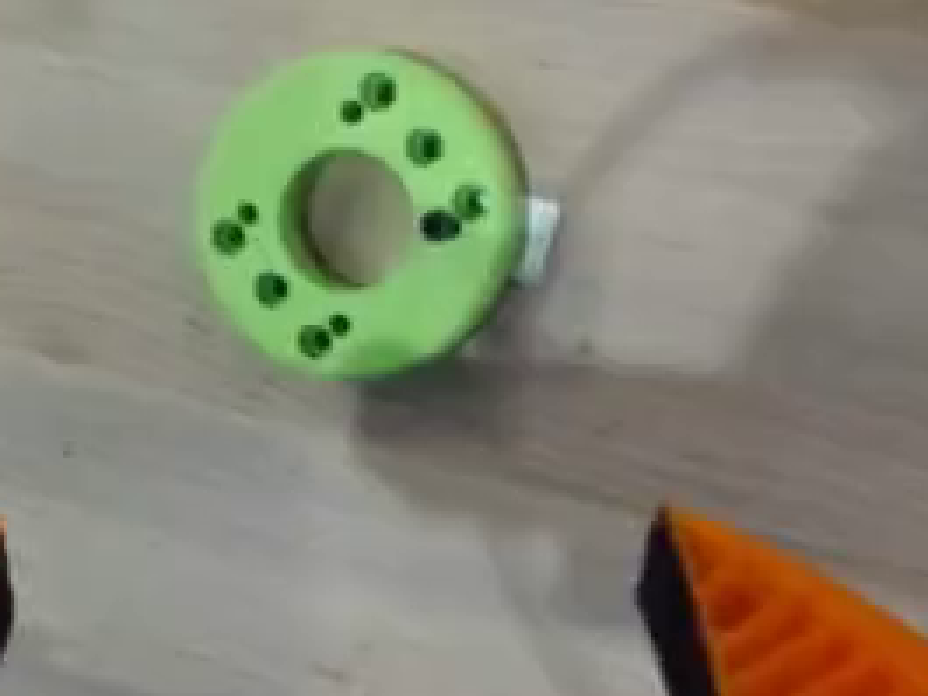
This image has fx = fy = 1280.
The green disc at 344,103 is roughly 9.0 cm across.
